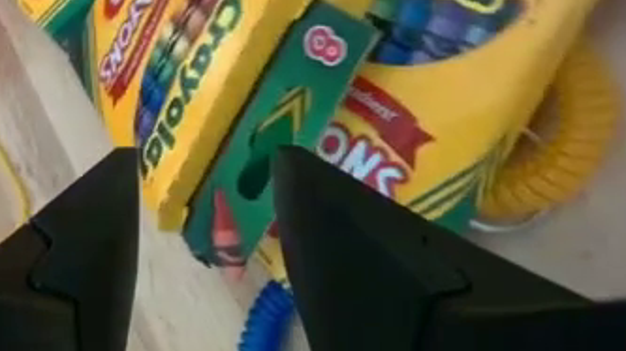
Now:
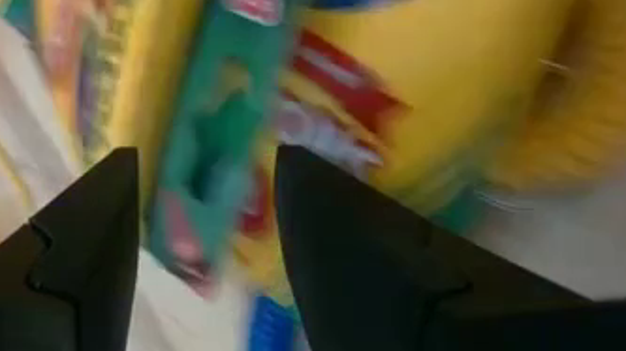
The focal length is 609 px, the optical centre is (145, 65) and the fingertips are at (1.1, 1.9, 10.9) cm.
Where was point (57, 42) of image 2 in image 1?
[114, 57]
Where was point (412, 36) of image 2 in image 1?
[442, 88]
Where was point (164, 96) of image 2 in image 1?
[231, 109]
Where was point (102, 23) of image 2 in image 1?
[180, 46]
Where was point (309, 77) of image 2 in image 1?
[352, 109]
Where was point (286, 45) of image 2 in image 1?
[344, 83]
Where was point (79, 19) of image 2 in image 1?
[150, 41]
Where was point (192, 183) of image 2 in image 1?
[240, 181]
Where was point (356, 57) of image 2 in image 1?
[395, 98]
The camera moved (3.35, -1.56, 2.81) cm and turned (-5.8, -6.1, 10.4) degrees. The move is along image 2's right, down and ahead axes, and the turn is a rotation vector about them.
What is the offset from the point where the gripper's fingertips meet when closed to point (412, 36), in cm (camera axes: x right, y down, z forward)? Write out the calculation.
Same point in image 1: (442, 88)
Lens distortion: small
With the camera's turn undone = (442, 88) rotated by (5.8, 6.1, -10.4) degrees = (522, -38)
Disparity in x = 522 - 412 = 110 px
Pixels from centre = 522 - 145 = 377 px
Depth = (focal length · move right - pixels from centre · move ahead) / disparity = (609 · 3.35 - 377 · 2.81) / 110 = (2040.15 - 1059.37) / 110 = 980.78 / 110 = 8.9 cm
Right of the camera = (x - centre x) · depth / focal length = (412 - 145) · 8.9 / 609 = 3.9 cm
Down from the camera = (y - centre y) · depth / focal length = (36 - 65) · 8.9 / 609 = -0.4 cm
From the fingertips = (right, down, depth) - fingertips = (3.9, -0.4, 8.9) - (1.1, 1.9, 10.9) = (2.8, -2.3, -2.0) cm
Between the fingers? no
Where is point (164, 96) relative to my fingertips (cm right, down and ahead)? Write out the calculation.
Same point in image 1: (231, 109)
Lens distortion: small
With the camera's turn undone = (231, 109) rotated by (5.8, 6.1, -10.4) degrees = (299, 25)
Disparity in x = 299 - 164 = 135 px
Pixels from centre = 299 - 145 = 154 px
Depth = (focal length · move right - pixels from centre · move ahead) / disparity = (609 · 3.35 - 154 · 2.81) / 135 = (2040.15 - 432.74) / 135 = 1607.41 / 135 = 11.9 cm
Right of the camera = (x - centre x) · depth / focal length = (164 - 145) · 11.9 / 609 = 0.4 cm
Down from the camera = (y - centre y) · depth / focal length = (96 - 65) · 11.9 / 609 = 0.6 cm
From the fingertips = (right, down, depth) - fingertips = (0.4, 0.6, 11.9) - (1.1, 1.9, 10.9) = (-0.7, -1.3, 1.0) cm
Between the fingers? maybe
